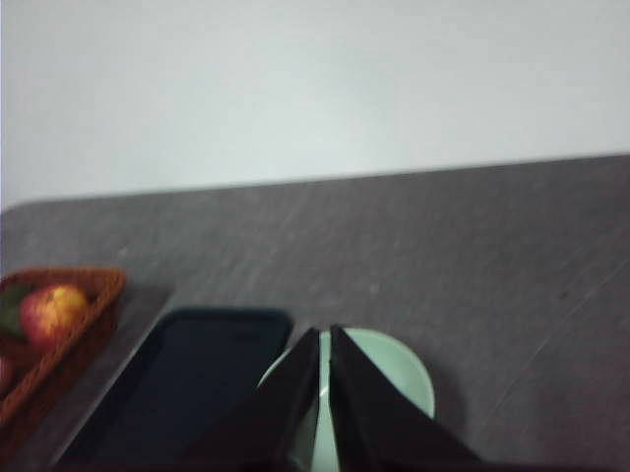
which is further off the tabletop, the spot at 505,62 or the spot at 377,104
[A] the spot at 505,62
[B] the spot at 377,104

[A]

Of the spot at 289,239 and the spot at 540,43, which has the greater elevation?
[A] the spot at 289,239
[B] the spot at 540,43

[B]

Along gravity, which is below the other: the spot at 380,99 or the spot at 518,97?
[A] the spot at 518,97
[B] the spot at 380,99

[A]

